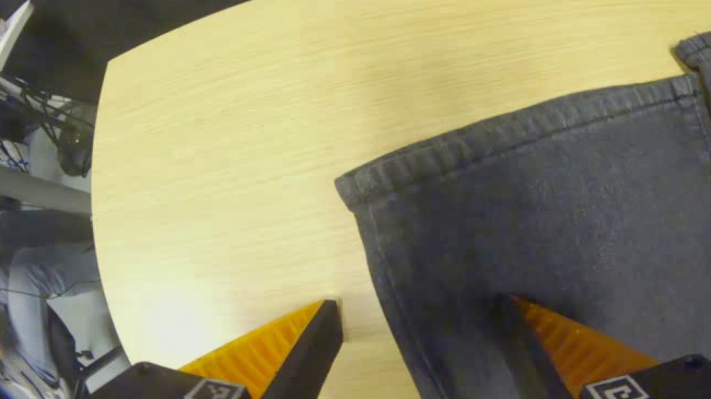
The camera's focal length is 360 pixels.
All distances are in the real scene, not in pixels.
> distance the point at (199, 103) and the point at (525, 7)
No need to be exact. Tell me briefly.
Estimated: 217 mm.
> I want to know how far the point at (594, 19) is from the camera. No need to be exact. Tell me briefly.
It's 153 mm away.
> Checking: how far is the point at (150, 195) from my camera right now? No need to be exact. Tell me briefly.
201 mm, roughly.
> From this vantage point, how far off is the point at (199, 103)? No need to be exact. Tell me briefly.
Close to 202 mm.
> I need to know: is the point at (270, 285) over 70 mm from the camera? Return a boolean.
true
